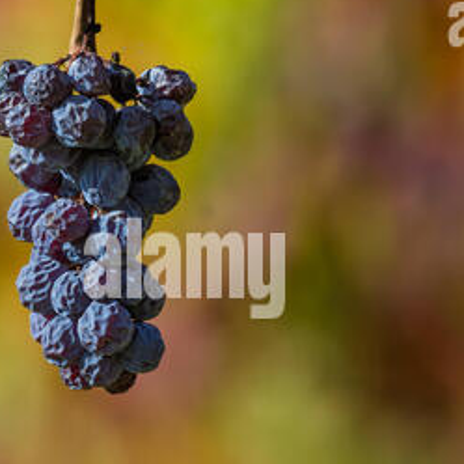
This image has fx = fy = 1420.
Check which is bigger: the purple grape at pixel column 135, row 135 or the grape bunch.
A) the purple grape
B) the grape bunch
B
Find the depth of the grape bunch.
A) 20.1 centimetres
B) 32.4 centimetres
B
